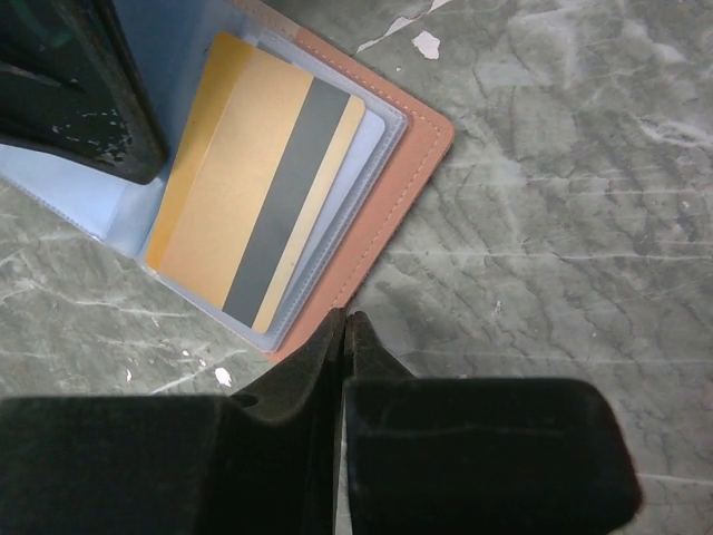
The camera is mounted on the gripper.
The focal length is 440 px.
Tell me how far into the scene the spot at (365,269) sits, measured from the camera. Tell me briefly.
Somewhere near 14.8 centimetres.

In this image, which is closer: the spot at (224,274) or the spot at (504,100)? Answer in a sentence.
The spot at (504,100) is nearer the lens.

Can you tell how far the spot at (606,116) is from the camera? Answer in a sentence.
It's roughly 12.5 centimetres from the lens.

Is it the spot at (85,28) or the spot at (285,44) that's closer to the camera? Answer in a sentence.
It looks like the spot at (85,28) is nearer.

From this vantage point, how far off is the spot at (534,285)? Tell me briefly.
Roughly 14.0 centimetres.

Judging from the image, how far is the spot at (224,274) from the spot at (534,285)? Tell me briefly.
Estimated: 10.5 centimetres.

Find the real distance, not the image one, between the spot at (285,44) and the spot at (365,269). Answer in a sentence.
I get 7.6 centimetres.

